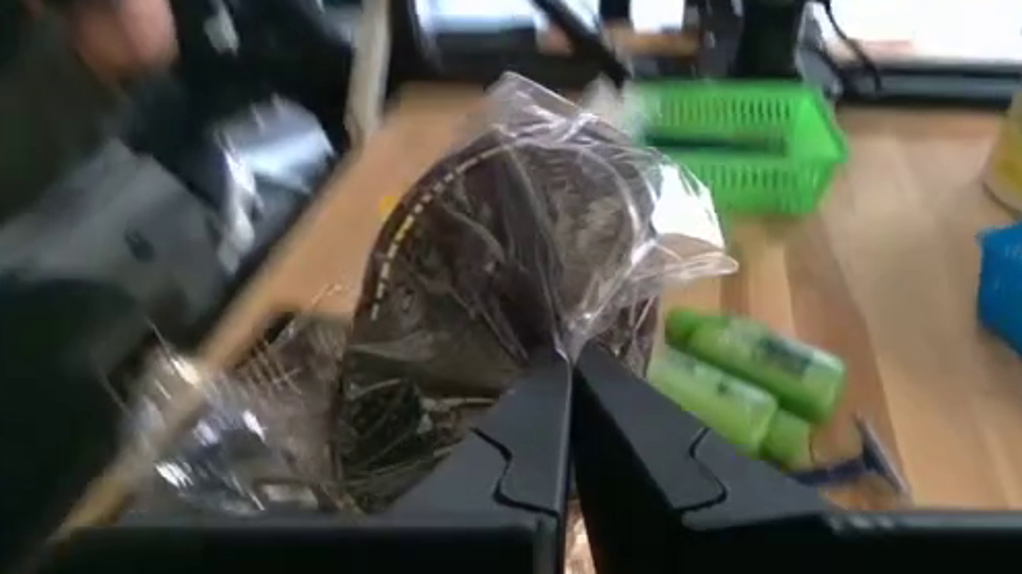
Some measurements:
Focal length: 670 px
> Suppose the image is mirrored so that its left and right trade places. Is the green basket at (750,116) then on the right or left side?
Left.
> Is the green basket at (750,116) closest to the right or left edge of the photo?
Right.
